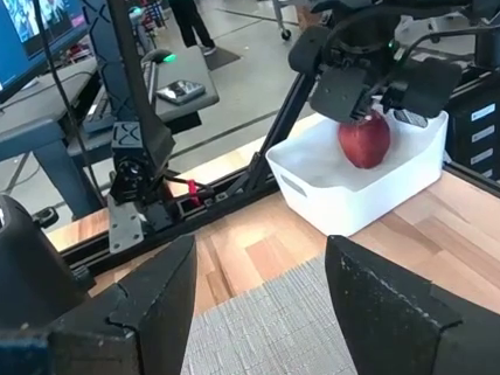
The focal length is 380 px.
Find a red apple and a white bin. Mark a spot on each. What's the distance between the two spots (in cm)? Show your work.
Red apple: at (362, 136), depth ≈ 50.5 cm
White bin: at (339, 194), depth ≈ 40.8 cm
Gap across the image ≈ 9.6 cm
Depth gap = 50.5 - 40.8 = 9.7 cm
Distance = √(gap across the image² + depth gap²) = √(9.6² + 9.7²) = 13.6 cm
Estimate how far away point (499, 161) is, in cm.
65.1
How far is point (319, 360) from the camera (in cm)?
33.0
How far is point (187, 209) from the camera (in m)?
0.580
